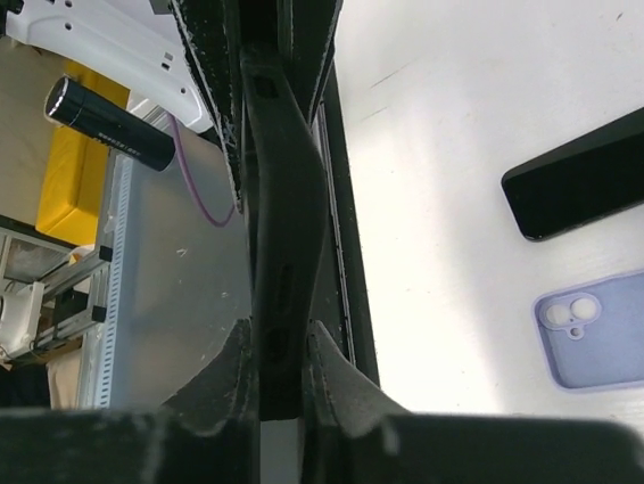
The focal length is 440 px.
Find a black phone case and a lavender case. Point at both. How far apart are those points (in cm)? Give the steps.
Black phone case: at (285, 205), depth ≈ 8.6 cm
Lavender case: at (594, 330), depth ≈ 31.3 cm
Offset across the image ≈ 22.5 cm
Depth offset = 31.3 - 8.6 = 22.7 cm
Straight-line distance = sqrt(offset across the image^2 + depth offset^2) = sqrt(22.5^2 + 22.7^2) = 32.0 cm
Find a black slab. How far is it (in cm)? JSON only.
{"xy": [577, 188], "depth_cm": 34.1}
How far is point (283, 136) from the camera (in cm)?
9.4
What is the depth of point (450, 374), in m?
0.37
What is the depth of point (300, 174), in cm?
8.7
